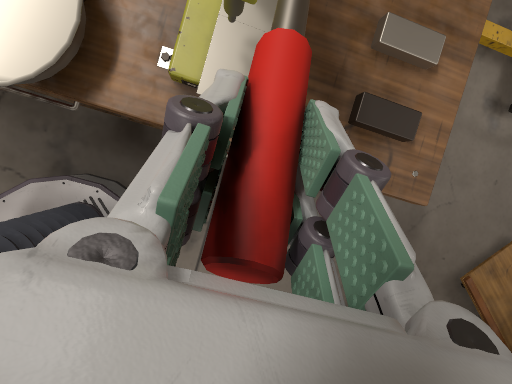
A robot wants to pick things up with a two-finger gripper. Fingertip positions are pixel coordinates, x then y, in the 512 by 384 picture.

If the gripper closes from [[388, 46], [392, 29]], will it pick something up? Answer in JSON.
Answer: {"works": false, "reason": "too_narrow"}

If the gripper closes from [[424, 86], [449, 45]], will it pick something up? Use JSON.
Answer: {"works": false, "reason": "slips"}

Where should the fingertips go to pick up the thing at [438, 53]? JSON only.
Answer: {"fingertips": [[388, 65], [397, 13]]}

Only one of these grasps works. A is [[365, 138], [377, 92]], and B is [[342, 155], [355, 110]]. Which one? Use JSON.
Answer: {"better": "A", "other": "finger_hits_object"}

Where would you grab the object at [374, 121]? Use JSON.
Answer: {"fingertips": [[375, 142], [393, 97]]}

